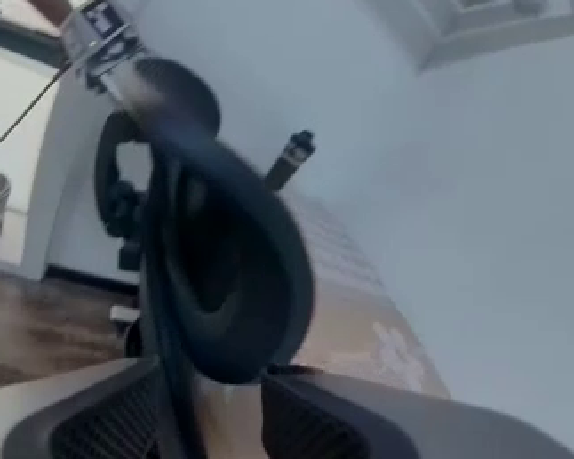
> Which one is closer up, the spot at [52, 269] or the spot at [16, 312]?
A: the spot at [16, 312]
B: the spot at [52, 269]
A: the spot at [16, 312]
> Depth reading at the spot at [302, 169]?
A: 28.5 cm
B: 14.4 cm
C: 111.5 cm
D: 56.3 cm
C: 111.5 cm
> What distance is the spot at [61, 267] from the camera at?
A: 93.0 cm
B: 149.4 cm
A: 93.0 cm
